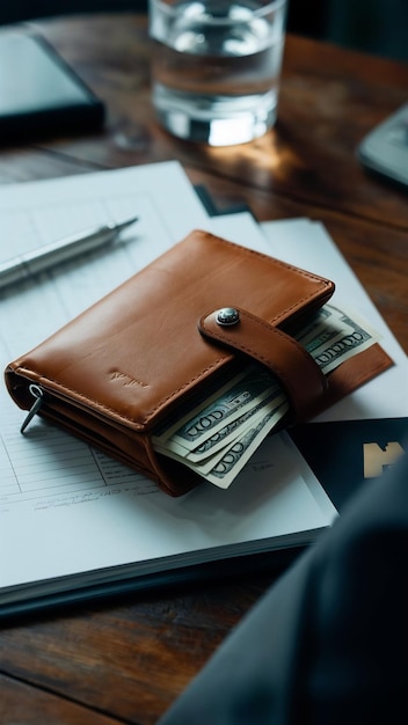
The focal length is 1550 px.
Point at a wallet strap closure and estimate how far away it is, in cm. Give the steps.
Position in the image: (270, 354)
Edges: (215, 310), (321, 396)
Size in the image = √((321 - 215)² + (396 - 310)²) = 136 px
Actual size ≈ 6.2 cm
Distance = focal length · actual size / size in the image = 1550 · 6.2 / 136 = 70.7 cm
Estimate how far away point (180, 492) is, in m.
0.679
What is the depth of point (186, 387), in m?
0.682
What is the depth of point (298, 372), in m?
0.699
